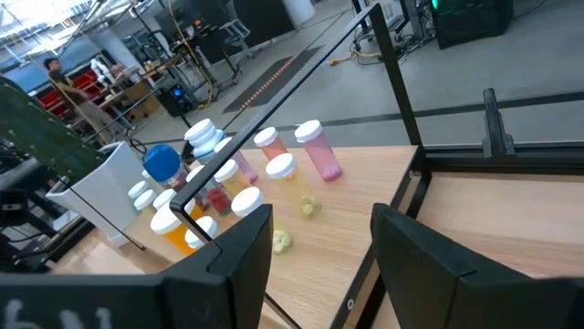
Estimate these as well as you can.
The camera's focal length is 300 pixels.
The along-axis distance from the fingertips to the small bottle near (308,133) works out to 17.4cm.
